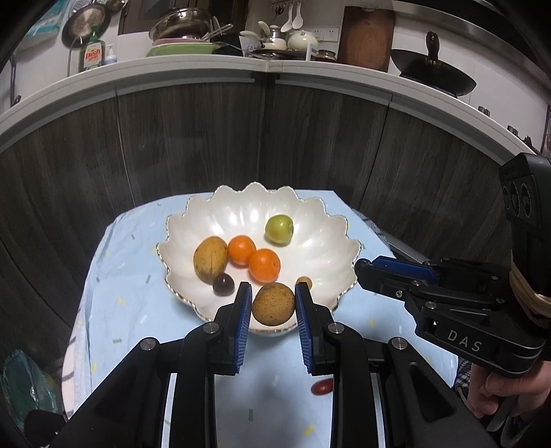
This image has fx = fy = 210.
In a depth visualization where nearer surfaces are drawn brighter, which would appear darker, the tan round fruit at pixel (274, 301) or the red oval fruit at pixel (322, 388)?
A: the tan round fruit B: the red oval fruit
B
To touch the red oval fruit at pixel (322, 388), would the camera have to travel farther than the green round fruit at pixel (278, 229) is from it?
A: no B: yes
A
